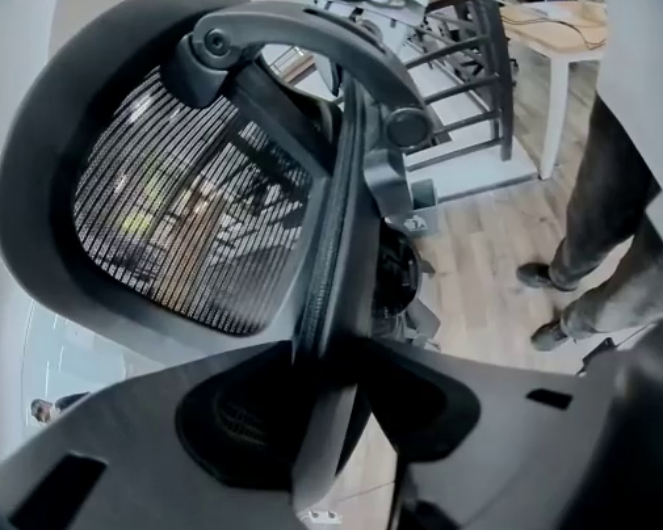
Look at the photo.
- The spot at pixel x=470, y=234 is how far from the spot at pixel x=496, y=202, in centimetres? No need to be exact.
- approx. 25 cm
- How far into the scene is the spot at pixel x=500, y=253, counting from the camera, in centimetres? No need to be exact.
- approx. 80 cm
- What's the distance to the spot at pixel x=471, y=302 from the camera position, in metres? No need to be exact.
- approx. 0.81 m
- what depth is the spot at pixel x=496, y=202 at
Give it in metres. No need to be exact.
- approx. 0.87 m
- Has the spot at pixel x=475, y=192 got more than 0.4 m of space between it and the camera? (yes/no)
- yes
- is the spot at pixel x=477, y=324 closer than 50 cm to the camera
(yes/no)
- no
